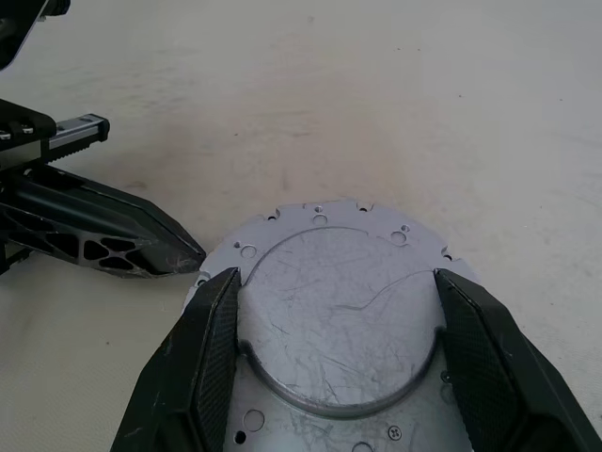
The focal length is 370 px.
What depth does the camera see the lid seen at [340, 311] at?
In this image, the depth of the lid seen at [340, 311] is roughly 0.095 m.

Check whether the distance from the camera to the surface at [71, 198] is below 0.06 m. Return a boolean.
False

How much distance separates the camera from the surface at [499, 379]?
The surface at [499, 379] lies at roughly 0.067 m from the camera.

Give the depth of the surface at [275, 115] relative to the camera.
Seen from the camera, the surface at [275, 115] lies at a depth of 0.211 m.

What's the as-the-crow-flies distance from the lid seen at [340, 311] to the surface at [435, 404]?
The distance separating the lid seen at [340, 311] and the surface at [435, 404] is roughly 0.030 m.

Need depth of the surface at [510, 431] from the camera.
From where the picture was taken, the surface at [510, 431] is about 0.064 m away.

depth of the surface at [481, 306]
The camera is separated from the surface at [481, 306] by 0.082 m.

